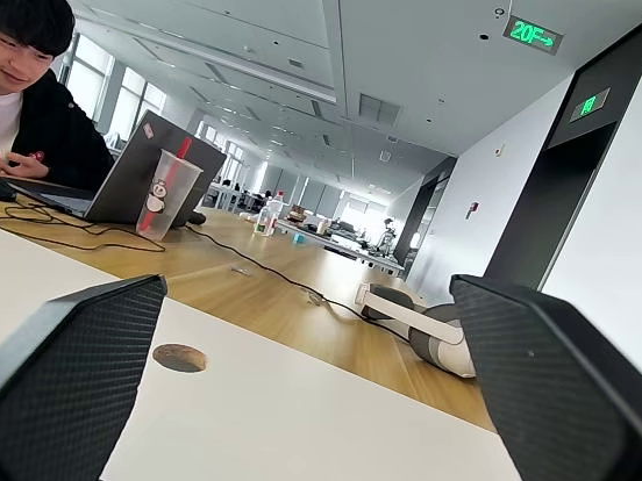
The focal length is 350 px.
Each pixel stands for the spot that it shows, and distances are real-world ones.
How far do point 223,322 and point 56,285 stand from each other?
178 mm

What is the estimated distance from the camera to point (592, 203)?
1.775 m

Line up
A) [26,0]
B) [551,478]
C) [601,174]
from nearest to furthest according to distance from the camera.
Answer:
1. [551,478]
2. [26,0]
3. [601,174]

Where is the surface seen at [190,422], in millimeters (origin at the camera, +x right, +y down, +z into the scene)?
(-92, 128, 238)

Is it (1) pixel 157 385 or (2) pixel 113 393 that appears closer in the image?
(2) pixel 113 393

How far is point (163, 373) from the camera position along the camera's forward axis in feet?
0.924

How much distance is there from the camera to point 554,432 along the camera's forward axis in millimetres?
60

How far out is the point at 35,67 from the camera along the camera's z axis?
2.375 feet

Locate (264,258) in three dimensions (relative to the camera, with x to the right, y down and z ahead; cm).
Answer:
(-14.8, 4.8, 92.1)

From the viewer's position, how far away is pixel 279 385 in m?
0.329

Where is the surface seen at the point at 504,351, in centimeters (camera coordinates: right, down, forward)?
(3.9, 2.4, 7.5)

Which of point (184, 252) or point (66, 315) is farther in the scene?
point (184, 252)

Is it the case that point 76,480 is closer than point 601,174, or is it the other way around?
point 76,480

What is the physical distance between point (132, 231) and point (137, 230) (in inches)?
0.51

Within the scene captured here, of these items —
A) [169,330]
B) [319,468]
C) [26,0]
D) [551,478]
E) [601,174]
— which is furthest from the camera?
[601,174]

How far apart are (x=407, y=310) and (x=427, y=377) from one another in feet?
0.375

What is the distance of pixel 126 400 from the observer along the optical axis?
7.8 cm

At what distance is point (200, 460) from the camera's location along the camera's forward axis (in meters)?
0.210

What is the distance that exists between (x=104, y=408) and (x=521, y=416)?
0.084 metres

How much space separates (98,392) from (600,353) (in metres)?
0.090

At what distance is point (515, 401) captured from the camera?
7.1 centimetres

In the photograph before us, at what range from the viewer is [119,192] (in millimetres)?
669

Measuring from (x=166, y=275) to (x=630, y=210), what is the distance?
184.8 centimetres
